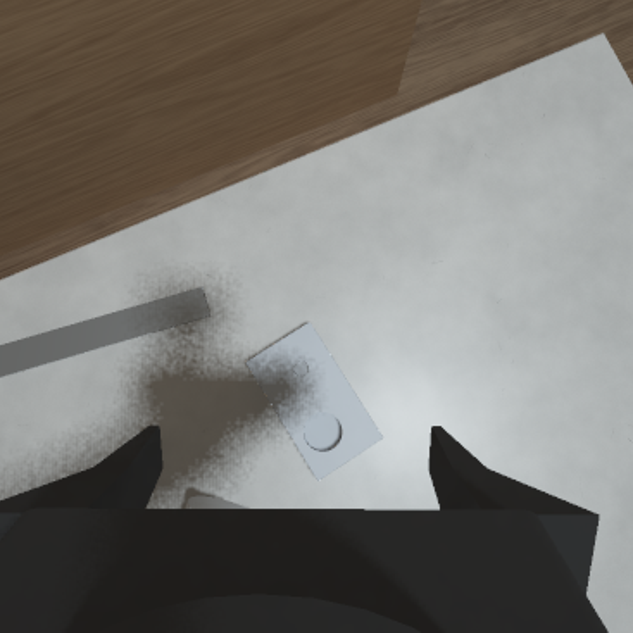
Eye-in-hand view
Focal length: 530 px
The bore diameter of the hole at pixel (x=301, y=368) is 1.3 cm.
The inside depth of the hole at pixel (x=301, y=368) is 0.4 cm.
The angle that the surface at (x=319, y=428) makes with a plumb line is 90°.
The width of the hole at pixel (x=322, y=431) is 3.2 cm.
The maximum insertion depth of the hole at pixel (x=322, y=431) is 1.2 cm.
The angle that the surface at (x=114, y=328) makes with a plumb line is 90°.
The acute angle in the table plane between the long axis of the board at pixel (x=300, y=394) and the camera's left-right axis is 58°.
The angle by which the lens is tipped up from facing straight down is 7°.
